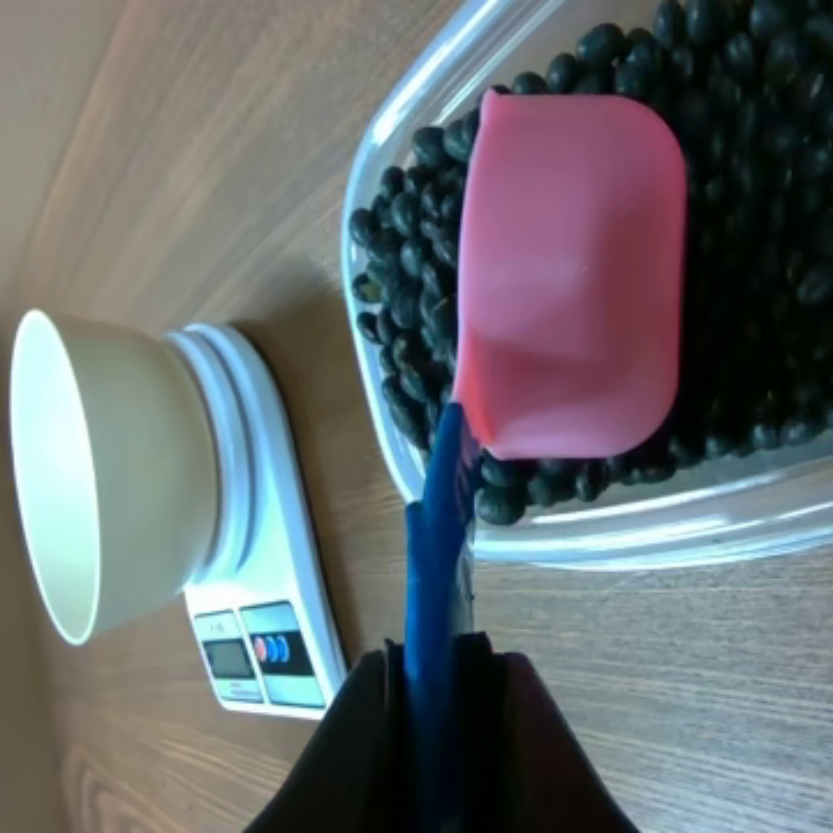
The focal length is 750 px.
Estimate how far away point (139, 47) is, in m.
0.49
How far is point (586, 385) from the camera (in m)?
0.13
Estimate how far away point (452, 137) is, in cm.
16.5
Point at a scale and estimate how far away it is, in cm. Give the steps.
Location: (255, 593)
Edge pixels: (192, 325), (285, 717)
Apparent size = √((285 - 192)² + (717 - 325)²) = 403 px
Physical size ≈ 21.2 cm
Distance from the camera = focal length × physical size / apparent size = 750 × 21.2 / 403 = 39.5 cm
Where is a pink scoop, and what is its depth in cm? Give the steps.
Location: (575, 200)
Edge pixels: (561, 457), (579, 94)
Apparent size = √((579 - 561)² + (457 - 94)²) = 363 px
Physical size ≈ 6.4 cm
Distance from the camera = focal length × physical size / apparent size = 750 × 6.4 / 363 = 13.2 cm
